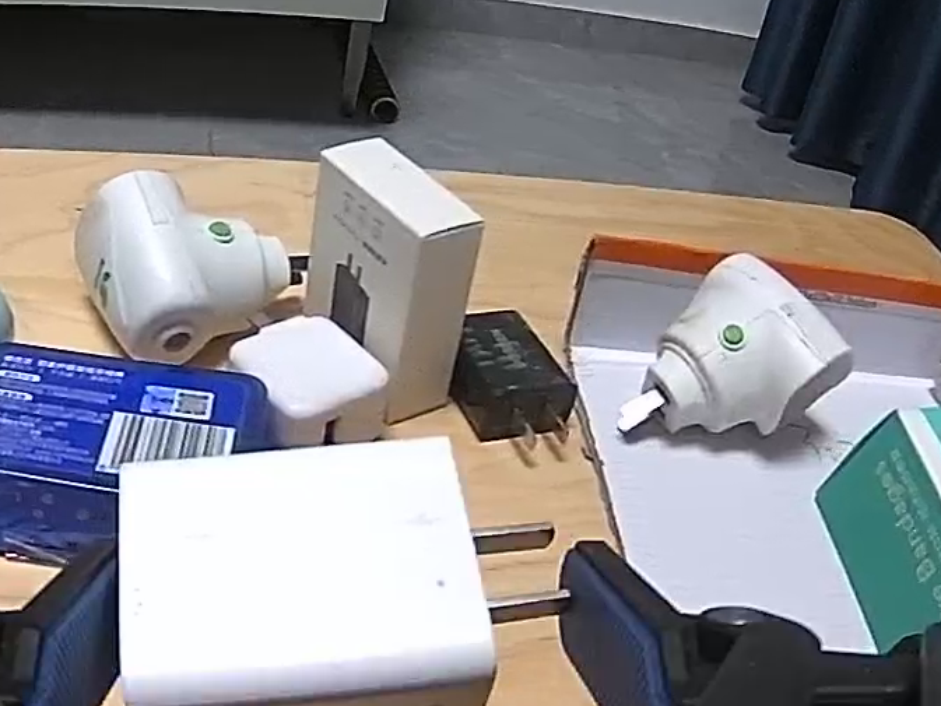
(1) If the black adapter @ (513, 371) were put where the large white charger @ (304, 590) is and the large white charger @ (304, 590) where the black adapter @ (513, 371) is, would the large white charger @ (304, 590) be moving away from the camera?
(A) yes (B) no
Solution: A
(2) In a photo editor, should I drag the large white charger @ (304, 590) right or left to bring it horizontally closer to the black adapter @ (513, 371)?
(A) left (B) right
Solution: B
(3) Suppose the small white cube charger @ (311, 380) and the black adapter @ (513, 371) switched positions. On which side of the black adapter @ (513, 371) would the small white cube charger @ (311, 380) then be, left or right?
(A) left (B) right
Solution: B
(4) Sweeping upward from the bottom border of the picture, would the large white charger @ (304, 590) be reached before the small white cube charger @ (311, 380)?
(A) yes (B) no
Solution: A
